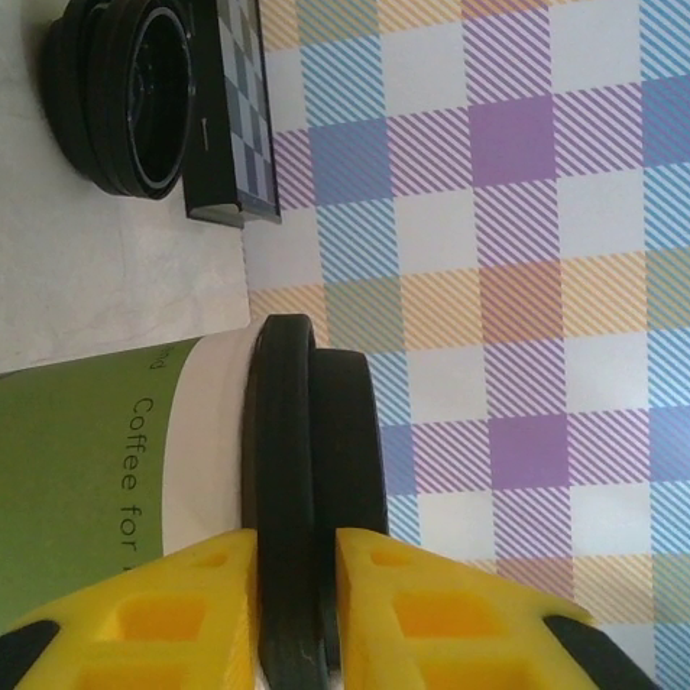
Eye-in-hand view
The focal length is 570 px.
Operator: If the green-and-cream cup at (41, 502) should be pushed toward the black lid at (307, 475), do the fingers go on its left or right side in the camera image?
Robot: left
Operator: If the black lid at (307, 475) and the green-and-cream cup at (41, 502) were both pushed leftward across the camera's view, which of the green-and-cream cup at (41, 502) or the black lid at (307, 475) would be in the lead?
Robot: the green-and-cream cup
